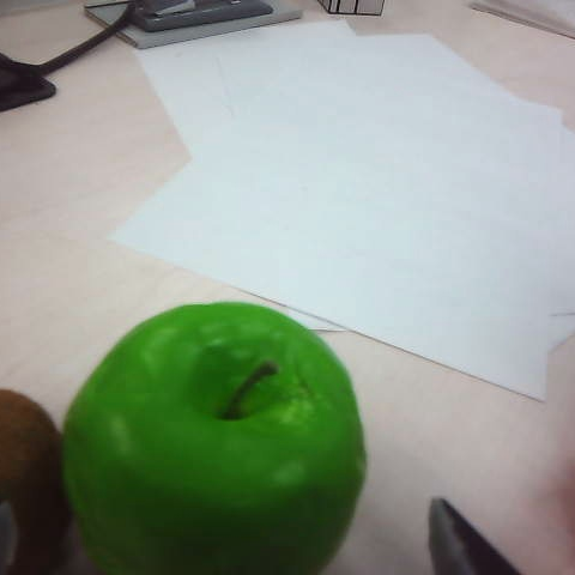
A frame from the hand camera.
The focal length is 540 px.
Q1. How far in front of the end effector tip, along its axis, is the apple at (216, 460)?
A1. About 2.0 cm.

